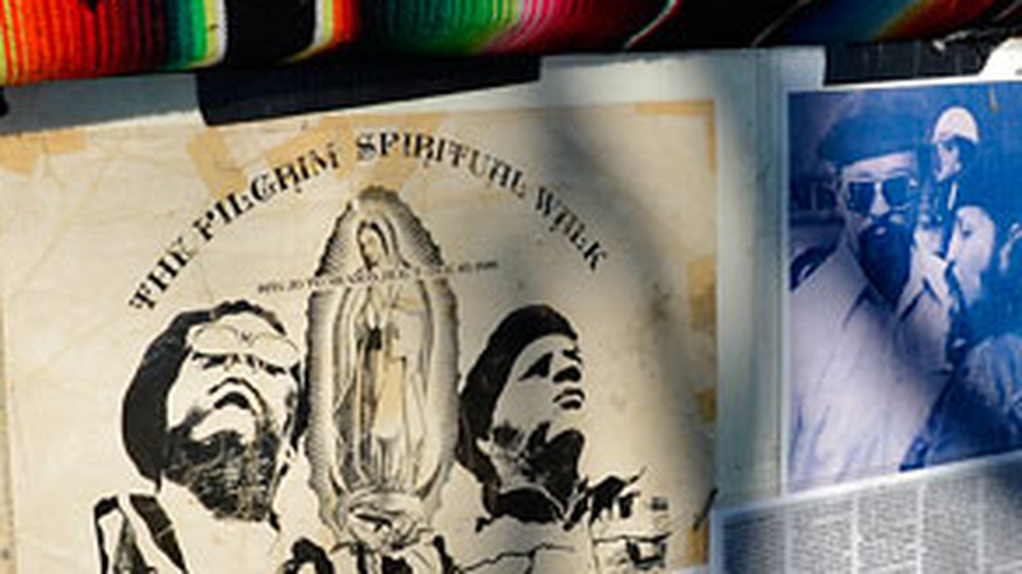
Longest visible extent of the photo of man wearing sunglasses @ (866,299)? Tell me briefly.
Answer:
I'd guess 0.21 m.
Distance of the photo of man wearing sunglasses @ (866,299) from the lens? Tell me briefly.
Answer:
About 1.74 m.
